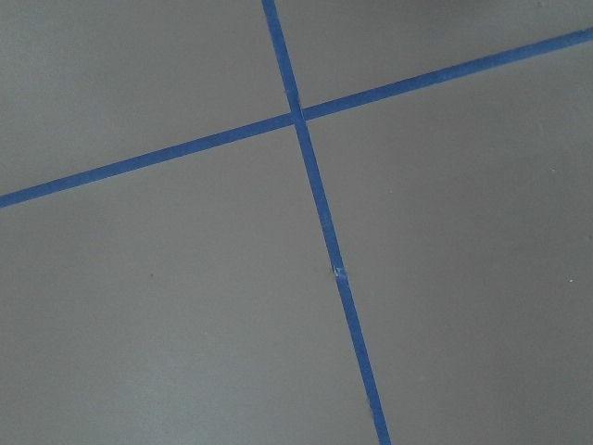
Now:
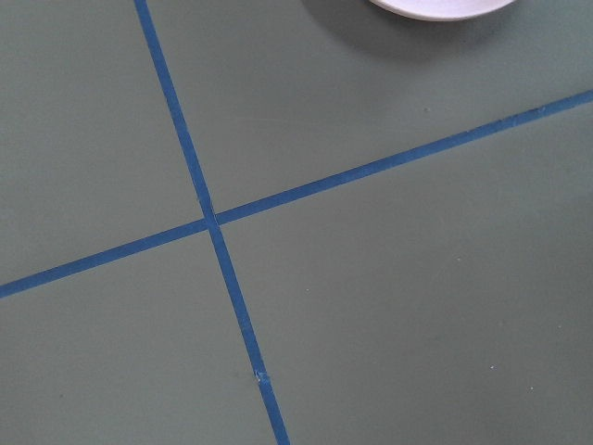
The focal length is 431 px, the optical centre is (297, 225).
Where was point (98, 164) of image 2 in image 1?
[186, 50]
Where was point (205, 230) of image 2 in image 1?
[291, 125]
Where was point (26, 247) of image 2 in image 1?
[117, 133]
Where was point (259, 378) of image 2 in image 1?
[337, 273]
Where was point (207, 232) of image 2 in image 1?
[293, 127]
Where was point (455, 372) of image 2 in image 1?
[532, 283]
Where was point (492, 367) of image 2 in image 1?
[570, 281]
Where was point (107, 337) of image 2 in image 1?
[195, 225]
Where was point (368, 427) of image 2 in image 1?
[438, 327]
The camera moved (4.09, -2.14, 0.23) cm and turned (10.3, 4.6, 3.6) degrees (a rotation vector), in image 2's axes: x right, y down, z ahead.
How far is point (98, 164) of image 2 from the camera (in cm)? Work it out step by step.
Same point in image 1: (186, 50)
Lens distortion: small
With the camera's turn undone = (186, 50) rotated by (-10.3, -4.6, -3.6) degrees = (147, 140)
Disparity in x = 147 − 98 = 49 px
Pixels from centre = 147 − 297 = -150 px
Depth = (focal length × move right − pixels from centre × move ahead) ÷ disparity = (431 × 4.09 − (-150) × 0.23) ÷ 49 = (1762.79 − (-34.5)) ÷ 49 = 1797.29 ÷ 49 = 36.7 cm
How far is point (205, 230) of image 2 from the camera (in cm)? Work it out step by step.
Same point in image 1: (291, 125)
Lens distortion: small
With the camera's turn undone = (291, 125) rotated by (-10.3, -4.6, -3.6) degrees = (253, 206)
Disparity in x = 253 − 205 = 48 px
Pixels from centre = 253 − 297 = -44 px
Depth = (focal length × move right − pixels from centre × move ahead) ÷ disparity = (431 × 4.09 − (-44) × 0.23) ÷ 48 = (1762.79 − (-10.12)) ÷ 48 = 1772.91 ÷ 48 = 36.9 cm
